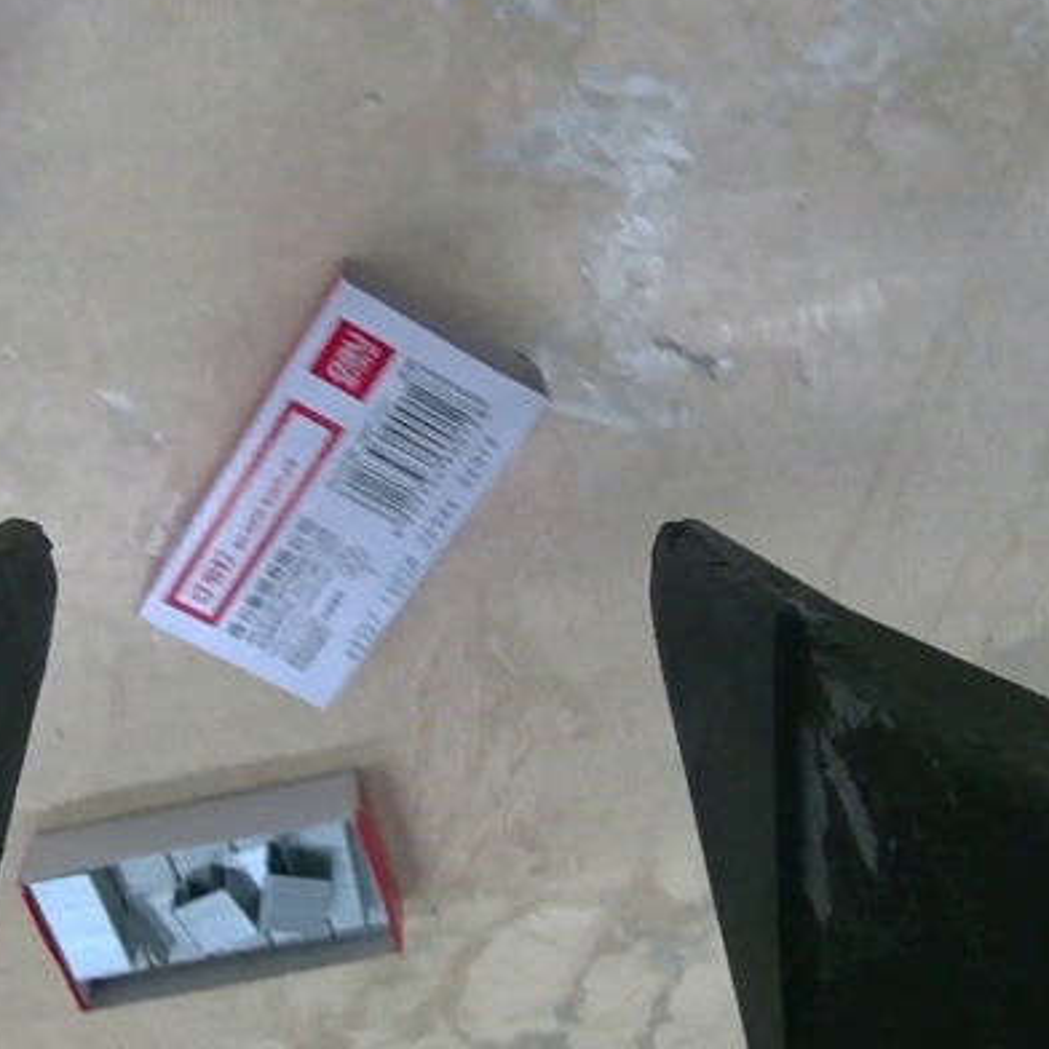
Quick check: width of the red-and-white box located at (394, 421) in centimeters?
3.7cm
